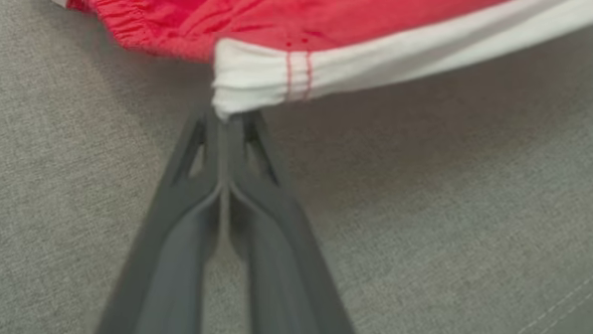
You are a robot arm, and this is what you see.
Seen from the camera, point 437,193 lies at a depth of 23.4 centimeters.
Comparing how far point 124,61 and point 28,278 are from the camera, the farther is point 124,61.
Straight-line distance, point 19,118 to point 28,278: 6.6 centimeters.
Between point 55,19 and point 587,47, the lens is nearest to point 55,19.
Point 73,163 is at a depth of 18.6 centimeters.
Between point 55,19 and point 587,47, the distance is 29.9 centimeters.
